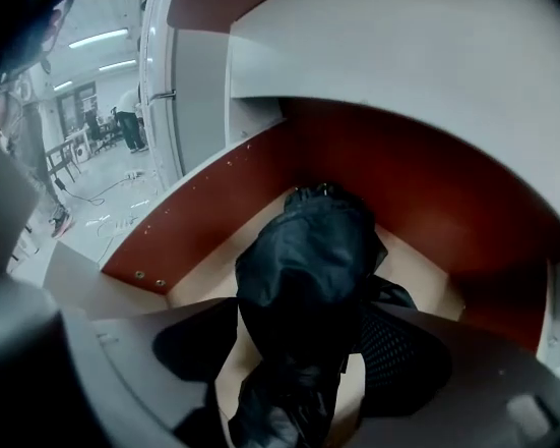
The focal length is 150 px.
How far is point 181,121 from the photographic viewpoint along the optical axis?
0.364 meters

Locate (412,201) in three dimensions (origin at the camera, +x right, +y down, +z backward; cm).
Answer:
(12.6, -2.3, -11.7)

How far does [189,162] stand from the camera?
1.466 feet

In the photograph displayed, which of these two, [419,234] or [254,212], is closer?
[419,234]

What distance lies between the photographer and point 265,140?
0.543ft

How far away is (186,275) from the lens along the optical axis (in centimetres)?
17.9

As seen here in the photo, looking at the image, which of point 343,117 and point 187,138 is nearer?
point 343,117

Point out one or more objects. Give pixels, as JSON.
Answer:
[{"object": "black folded umbrella", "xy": [305, 266]}]

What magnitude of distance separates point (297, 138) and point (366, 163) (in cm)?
9.4

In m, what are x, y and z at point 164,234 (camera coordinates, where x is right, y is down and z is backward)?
(-0.120, 0.010, -0.141)

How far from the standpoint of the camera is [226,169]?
155 millimetres

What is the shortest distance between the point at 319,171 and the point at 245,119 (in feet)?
0.354

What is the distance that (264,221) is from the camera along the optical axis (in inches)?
7.89

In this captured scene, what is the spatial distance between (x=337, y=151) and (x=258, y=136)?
0.088 meters

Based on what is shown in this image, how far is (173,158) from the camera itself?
407mm

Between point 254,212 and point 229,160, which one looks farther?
point 254,212

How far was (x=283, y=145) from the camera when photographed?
0.182m
